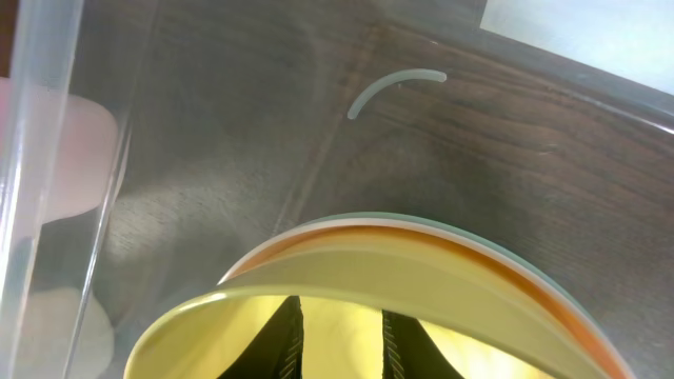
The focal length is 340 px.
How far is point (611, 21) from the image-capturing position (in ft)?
0.346

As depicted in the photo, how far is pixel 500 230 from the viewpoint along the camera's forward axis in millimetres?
125

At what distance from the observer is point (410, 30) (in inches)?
4.94

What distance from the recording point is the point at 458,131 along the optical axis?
0.125 meters

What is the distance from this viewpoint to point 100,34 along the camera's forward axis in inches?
6.98

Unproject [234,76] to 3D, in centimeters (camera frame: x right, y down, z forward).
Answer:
(-4.5, -5.1, 15.4)

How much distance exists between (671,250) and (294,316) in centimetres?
12.2

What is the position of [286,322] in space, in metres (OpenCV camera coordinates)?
(-0.010, 0.030, 0.076)

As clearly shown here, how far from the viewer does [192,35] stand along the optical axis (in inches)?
6.25

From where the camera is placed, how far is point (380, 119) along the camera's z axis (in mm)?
134

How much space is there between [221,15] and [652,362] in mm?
212

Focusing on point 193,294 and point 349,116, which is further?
point 193,294

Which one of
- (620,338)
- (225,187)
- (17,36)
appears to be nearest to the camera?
(620,338)

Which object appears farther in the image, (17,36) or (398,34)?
(17,36)

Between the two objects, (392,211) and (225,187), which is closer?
(392,211)

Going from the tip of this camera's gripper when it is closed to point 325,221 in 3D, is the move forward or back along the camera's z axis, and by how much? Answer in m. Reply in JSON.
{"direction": "forward", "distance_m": 0.045}

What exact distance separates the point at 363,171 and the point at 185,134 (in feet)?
0.300

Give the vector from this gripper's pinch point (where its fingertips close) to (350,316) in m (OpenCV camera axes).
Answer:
(0.006, 0.015, 0.038)

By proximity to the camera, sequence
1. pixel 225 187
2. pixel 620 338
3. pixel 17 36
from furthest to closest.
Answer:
pixel 17 36
pixel 225 187
pixel 620 338

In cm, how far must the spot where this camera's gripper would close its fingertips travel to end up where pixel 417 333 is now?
3.1

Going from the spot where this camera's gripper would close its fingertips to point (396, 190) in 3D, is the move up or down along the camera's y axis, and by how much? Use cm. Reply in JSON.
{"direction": "up", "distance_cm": 3.4}

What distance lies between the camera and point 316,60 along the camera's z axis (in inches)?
5.53

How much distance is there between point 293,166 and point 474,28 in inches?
3.43

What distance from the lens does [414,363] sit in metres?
0.061

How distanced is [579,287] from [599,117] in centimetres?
5.9

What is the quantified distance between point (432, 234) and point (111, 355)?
20.8 cm

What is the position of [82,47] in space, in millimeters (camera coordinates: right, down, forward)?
(-136, -76, 183)
